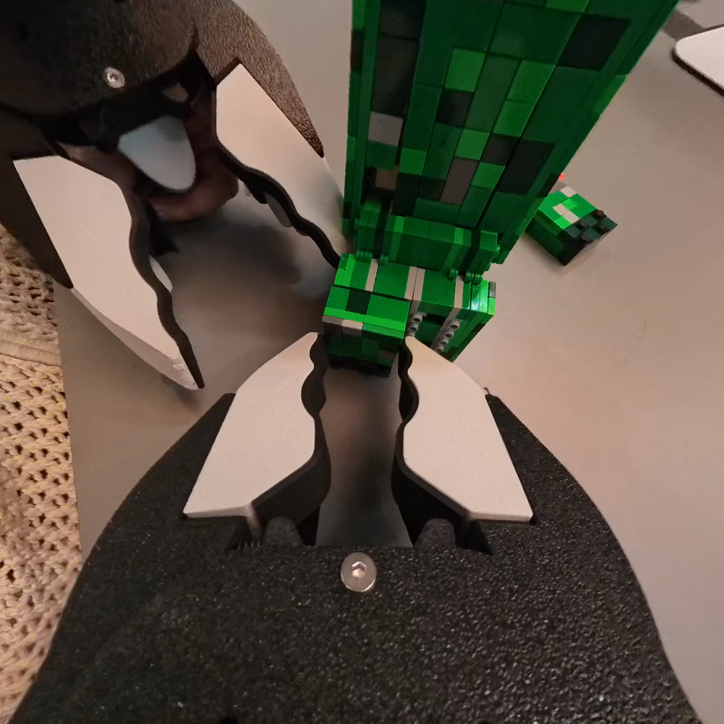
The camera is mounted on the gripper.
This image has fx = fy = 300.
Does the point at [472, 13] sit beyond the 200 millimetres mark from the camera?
No
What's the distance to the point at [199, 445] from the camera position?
76 millimetres
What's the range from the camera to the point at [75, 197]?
104 millimetres
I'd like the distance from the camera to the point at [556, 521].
60 millimetres
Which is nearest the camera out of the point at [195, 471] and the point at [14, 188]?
The point at [195, 471]
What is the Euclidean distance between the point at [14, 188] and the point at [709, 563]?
304 millimetres
